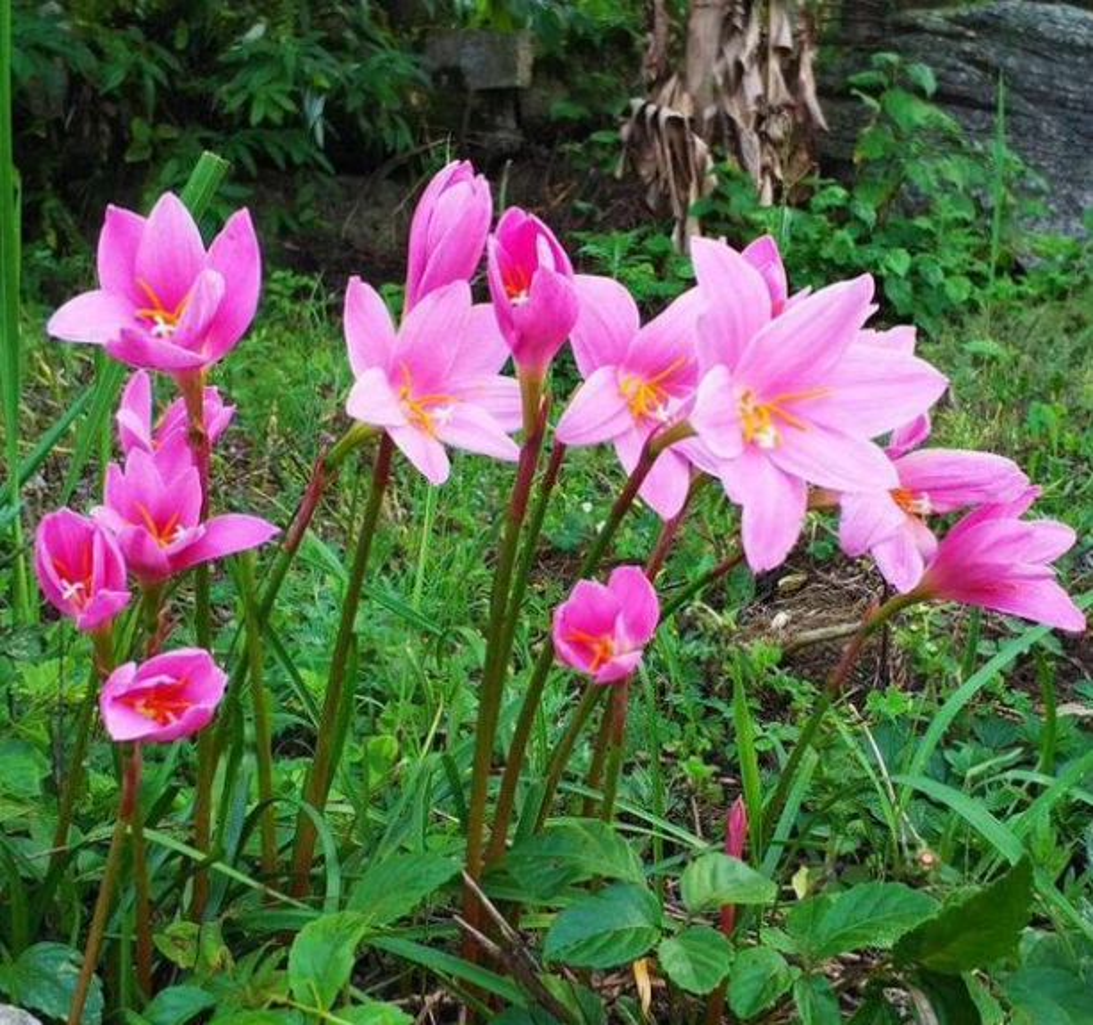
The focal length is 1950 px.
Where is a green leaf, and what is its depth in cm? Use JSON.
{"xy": [856, 918], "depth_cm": 56.1}
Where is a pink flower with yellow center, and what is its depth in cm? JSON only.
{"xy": [633, 382], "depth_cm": 54.3}
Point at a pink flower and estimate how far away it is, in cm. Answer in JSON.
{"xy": [792, 396], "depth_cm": 52.3}
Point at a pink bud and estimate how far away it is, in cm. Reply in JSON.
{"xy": [448, 230], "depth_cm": 53.6}
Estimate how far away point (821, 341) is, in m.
0.519
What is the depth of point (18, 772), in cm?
62.8
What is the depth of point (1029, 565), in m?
0.568
